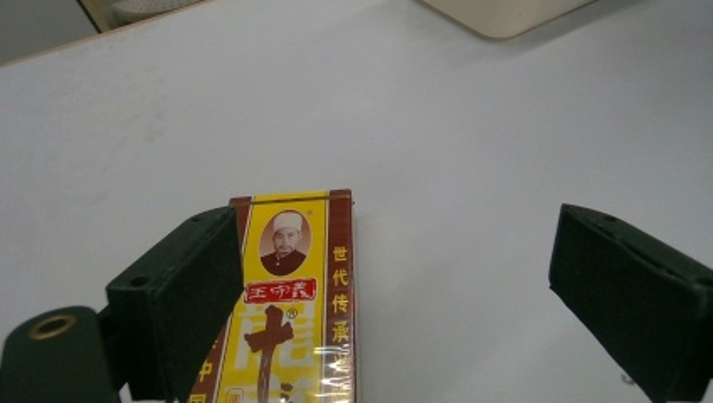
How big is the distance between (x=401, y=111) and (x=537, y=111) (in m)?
0.086

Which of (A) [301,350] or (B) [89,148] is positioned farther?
(B) [89,148]

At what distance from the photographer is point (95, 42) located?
33.6cm

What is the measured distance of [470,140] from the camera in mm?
220

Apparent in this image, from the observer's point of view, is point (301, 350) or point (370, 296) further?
point (370, 296)

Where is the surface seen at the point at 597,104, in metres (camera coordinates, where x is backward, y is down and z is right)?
(-0.230, -0.062, 0.153)

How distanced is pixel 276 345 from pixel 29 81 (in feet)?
1.098

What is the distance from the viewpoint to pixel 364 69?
0.275 meters

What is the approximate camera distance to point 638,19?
0.289 m

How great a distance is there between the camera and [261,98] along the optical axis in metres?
0.263

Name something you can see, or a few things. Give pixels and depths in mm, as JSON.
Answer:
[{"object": "box", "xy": [290, 309], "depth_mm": 139}]

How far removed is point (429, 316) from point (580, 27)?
0.272 m

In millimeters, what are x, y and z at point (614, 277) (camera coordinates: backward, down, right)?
(-74, 16, 53)

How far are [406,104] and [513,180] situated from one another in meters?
0.088

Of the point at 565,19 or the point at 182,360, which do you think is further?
the point at 565,19

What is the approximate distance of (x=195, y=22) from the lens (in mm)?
346

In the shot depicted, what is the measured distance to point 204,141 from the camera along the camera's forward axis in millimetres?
239

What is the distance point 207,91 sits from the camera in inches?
10.77
